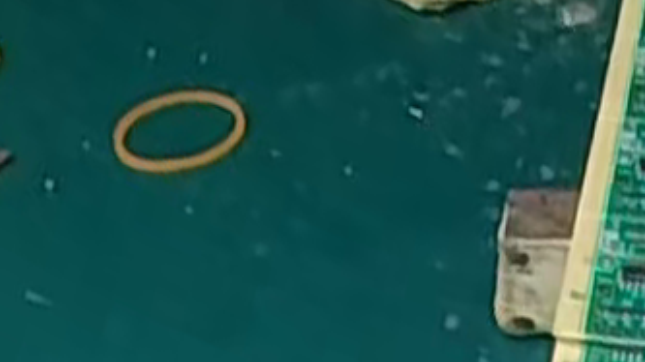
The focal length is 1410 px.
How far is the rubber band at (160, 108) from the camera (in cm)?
36.4
